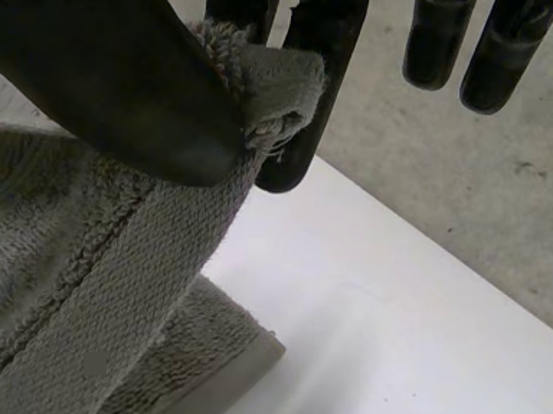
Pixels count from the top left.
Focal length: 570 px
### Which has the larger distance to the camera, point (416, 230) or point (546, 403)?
Point (416, 230)

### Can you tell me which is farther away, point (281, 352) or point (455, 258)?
Point (455, 258)

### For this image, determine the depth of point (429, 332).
395 mm

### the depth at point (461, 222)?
556 mm

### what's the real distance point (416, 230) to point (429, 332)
186 mm

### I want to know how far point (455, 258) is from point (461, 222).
36 mm

